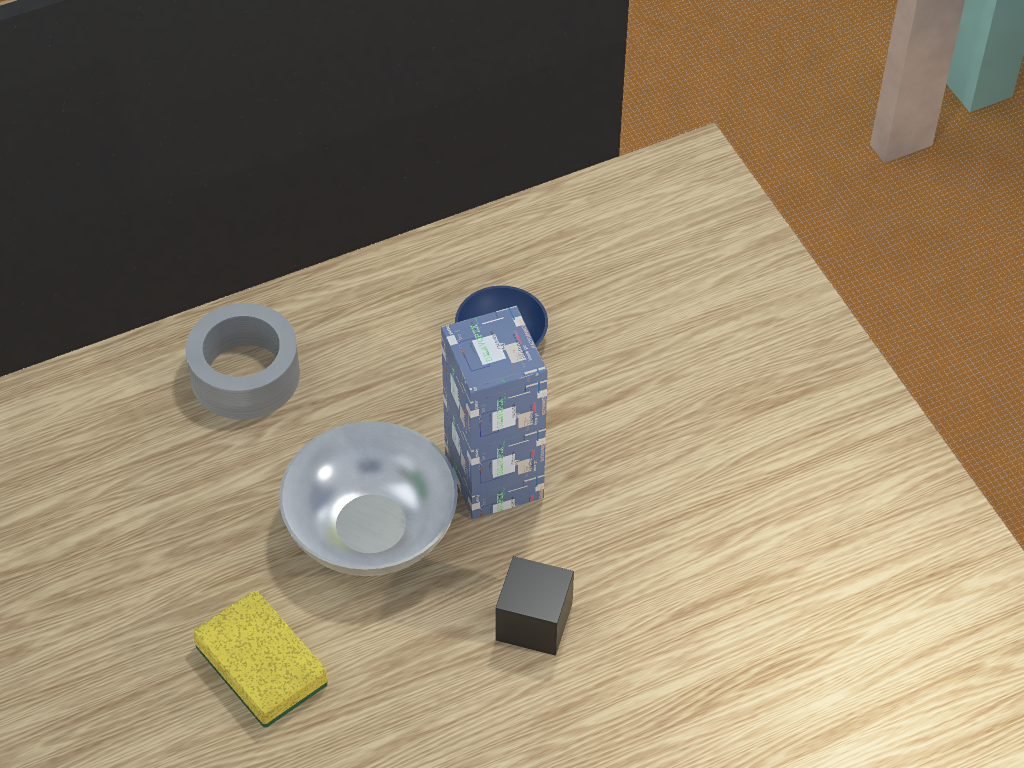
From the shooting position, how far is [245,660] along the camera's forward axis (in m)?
2.053

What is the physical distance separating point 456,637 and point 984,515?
0.523 metres

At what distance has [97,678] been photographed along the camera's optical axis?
207.3 centimetres

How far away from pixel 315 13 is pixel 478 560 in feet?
2.115

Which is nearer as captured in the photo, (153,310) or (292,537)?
(292,537)

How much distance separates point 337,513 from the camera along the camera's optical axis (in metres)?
2.177

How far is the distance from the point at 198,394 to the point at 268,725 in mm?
373

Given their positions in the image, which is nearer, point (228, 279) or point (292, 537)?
point (292, 537)

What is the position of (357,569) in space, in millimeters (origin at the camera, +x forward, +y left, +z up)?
(2081, 141, -170)

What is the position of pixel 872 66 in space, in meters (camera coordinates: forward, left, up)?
(3.865, -0.612, 0.539)

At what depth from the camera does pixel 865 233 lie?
11.950 feet

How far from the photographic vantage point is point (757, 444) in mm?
2233

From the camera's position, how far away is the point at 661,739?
2.039 meters

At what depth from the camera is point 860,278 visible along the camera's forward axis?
3.587m

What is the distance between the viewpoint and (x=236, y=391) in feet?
7.252

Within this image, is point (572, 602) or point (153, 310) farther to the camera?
point (153, 310)

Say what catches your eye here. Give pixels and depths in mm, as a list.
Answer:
- box (494, 411): 2050 mm
- sponge (260, 658): 2054 mm

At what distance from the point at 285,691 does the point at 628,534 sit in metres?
0.366
